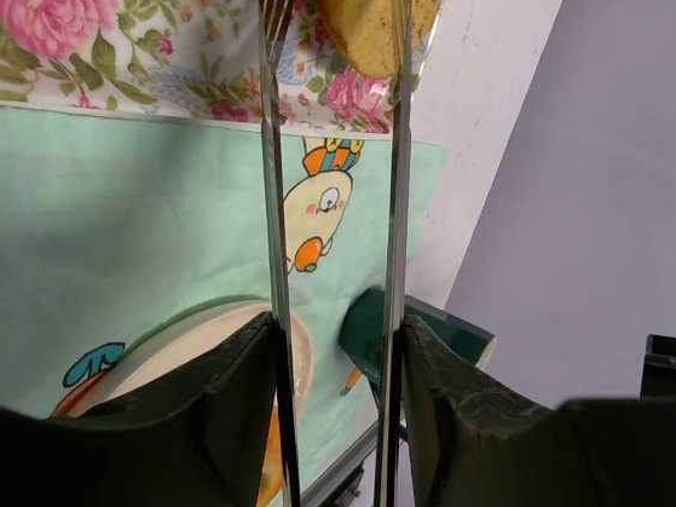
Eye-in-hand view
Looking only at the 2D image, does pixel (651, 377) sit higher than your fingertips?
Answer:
no
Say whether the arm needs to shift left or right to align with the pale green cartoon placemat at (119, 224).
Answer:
left
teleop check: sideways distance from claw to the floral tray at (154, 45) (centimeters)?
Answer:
6 left
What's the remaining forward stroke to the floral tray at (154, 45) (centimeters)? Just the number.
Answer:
7
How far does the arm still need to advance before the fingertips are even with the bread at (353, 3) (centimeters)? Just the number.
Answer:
12
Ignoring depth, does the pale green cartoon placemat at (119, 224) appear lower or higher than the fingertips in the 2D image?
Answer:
higher
